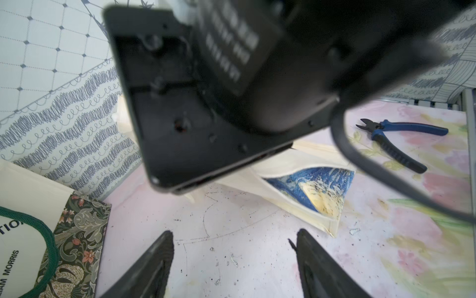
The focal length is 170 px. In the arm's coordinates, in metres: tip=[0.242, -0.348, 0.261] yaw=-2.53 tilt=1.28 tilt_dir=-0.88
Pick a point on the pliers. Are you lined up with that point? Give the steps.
Pliers: at (375, 127)
Going straight down, the gripper lands at: (234, 239)
Gap right in the picture ≈ 0.277 m
Gap up in the picture ≈ 0.268 m
Picture right, in the arm's axes = (cos(yaw), sin(yaw)) = (cos(-2.53), sin(-2.53)) = (-0.819, -0.574)
Picture up, in the arm's axes = (-sin(yaw), cos(yaw)) = (0.574, -0.819)
Move = gap right * picture right + gap up * picture up = 0.277 * (-0.819, -0.574) + 0.268 * (0.574, -0.819) = (-0.073, -0.378) m
Goal = tip + move = (0.242, -0.348) + (-0.073, -0.378) = (0.169, -0.726) m
Length of the move = sqrt((-0.073)^2 + (-0.378)^2) = 0.385 m
Lined up (within 0.02 m)? 0.385 >= 0.02, so no
